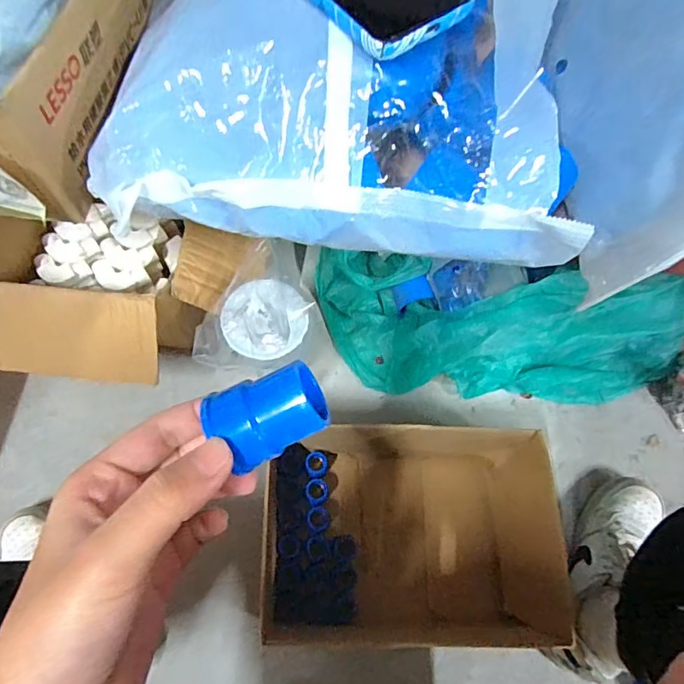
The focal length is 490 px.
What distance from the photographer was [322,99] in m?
0.300

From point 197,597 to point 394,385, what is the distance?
36.3 centimetres

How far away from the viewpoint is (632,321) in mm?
647

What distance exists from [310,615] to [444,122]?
0.509 m

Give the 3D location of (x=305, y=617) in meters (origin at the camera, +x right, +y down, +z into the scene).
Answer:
(-0.044, 0.316, 0.530)

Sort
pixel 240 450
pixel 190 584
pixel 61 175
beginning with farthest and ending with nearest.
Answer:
pixel 190 584, pixel 61 175, pixel 240 450

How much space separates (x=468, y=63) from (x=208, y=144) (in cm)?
16.5

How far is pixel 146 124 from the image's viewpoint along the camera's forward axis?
29.2 cm

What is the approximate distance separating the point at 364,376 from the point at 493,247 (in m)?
0.368

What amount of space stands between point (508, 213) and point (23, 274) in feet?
1.898

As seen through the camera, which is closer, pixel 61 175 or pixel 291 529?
pixel 61 175

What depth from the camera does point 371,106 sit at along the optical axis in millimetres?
304

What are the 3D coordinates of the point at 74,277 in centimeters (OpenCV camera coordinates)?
(-35.0, -8.1, 61.5)

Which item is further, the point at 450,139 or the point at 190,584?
the point at 190,584

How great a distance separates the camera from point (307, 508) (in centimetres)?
58.5

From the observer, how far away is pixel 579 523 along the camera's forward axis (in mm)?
616

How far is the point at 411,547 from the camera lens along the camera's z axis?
59.5 centimetres

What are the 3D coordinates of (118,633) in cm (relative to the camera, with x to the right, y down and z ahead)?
(-6.7, 8.8, 13.5)

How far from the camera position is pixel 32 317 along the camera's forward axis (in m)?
0.525

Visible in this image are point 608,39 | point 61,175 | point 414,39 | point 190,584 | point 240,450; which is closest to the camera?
point 240,450

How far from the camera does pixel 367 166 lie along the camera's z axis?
1.042 feet

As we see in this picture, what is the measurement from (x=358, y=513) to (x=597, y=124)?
0.472 metres

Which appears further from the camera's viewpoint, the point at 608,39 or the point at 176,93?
the point at 608,39
